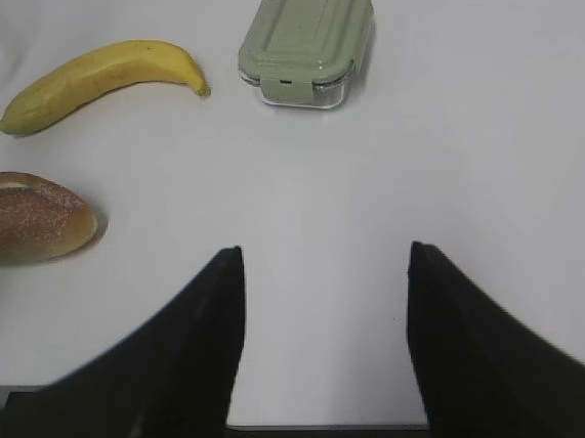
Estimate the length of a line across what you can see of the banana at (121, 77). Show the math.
Real span ≈ 17.1 cm
Edges: (12, 102), (196, 61)
Apparent span = √((196 − 12)² + (102 − 61)²) = 189 px
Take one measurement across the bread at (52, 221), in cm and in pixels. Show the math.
Real span ≈ 5.9 cm
Edges: (52, 182), (52, 260)
Apparent span = 260 − 182 = 78 px
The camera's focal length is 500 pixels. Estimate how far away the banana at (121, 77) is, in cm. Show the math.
Depth = focal length × real span ÷ apparent span = 500 × 17.1 ÷ 189 = 45.2 cm
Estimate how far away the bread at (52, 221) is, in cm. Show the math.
Depth = focal length × real span ÷ apparent span = 500 × 5.9 ÷ 78 = 37.8 cm
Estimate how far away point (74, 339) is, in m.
0.362
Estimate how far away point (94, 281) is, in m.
0.387
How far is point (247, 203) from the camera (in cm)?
41.6
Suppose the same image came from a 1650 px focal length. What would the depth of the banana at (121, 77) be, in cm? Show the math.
Depth = focal length × real span ÷ apparent span = 1650 × 17.1 ÷ 189 = 149.3 cm
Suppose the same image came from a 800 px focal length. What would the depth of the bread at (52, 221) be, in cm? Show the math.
Depth = focal length × real span ÷ apparent span = 800 × 5.9 ÷ 78 = 60.5 cm
